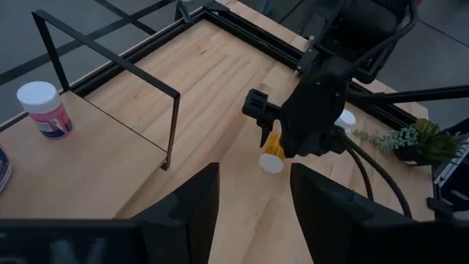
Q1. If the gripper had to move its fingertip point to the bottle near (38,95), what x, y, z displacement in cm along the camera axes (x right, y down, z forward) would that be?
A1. -24.5, -6.5, 16.9

